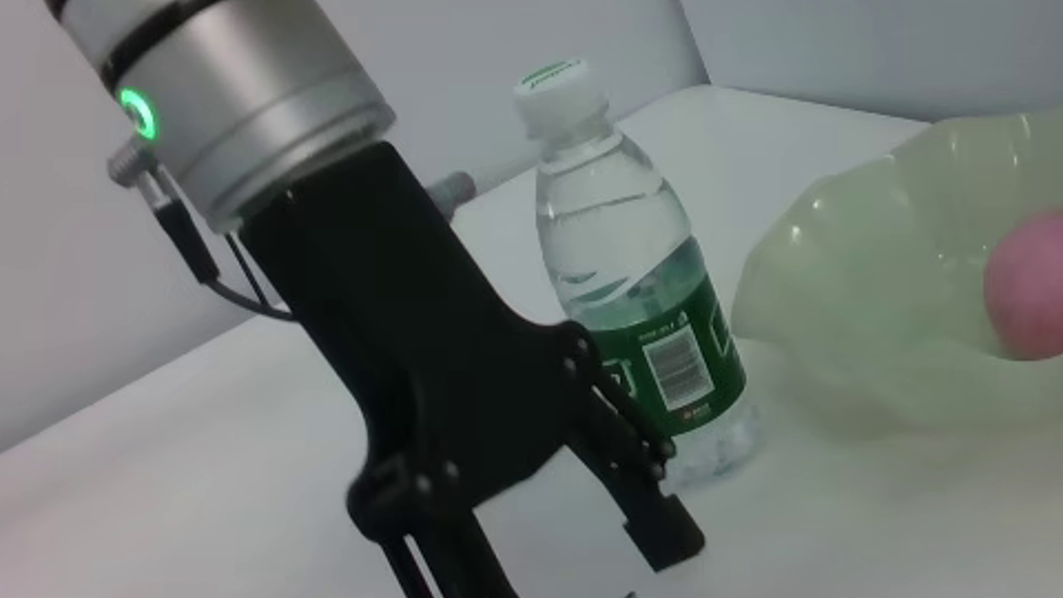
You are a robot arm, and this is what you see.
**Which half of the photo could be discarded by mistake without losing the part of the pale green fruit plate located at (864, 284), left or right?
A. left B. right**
A

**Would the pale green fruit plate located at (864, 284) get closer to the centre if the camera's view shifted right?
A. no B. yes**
B

